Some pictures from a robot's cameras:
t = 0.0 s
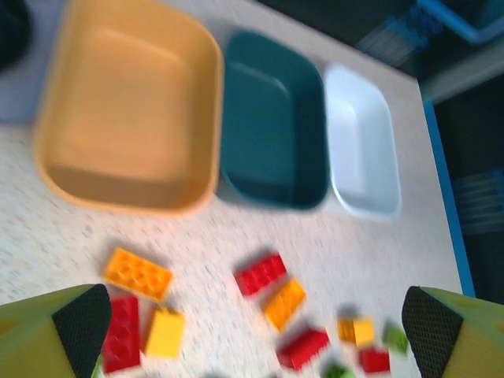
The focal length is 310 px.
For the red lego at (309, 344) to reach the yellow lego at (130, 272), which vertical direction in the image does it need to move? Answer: up
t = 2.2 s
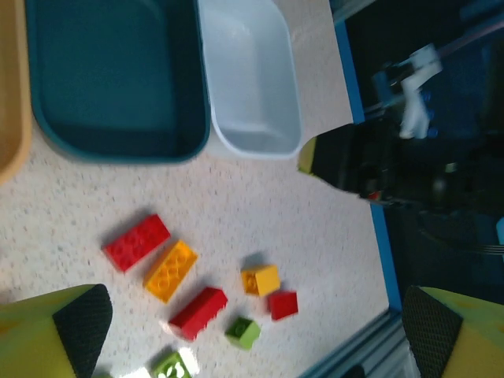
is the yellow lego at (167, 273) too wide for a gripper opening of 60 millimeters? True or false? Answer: false
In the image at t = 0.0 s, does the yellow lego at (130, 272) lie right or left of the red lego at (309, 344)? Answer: left
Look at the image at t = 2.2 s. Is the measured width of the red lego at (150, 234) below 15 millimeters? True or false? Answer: false
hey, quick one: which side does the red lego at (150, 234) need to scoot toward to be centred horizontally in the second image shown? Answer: right
